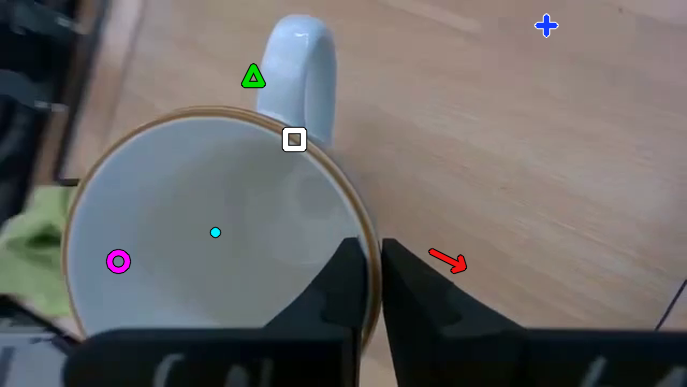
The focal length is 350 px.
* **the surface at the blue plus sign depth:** 0.201 m.
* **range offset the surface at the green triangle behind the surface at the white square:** 0.155 m.
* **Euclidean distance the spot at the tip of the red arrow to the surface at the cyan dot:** 0.158 m.
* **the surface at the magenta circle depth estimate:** 0.110 m.
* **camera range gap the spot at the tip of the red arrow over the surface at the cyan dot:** 0.091 m.
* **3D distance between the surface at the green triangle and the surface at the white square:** 0.177 m.
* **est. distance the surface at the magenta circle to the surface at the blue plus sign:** 0.241 m.
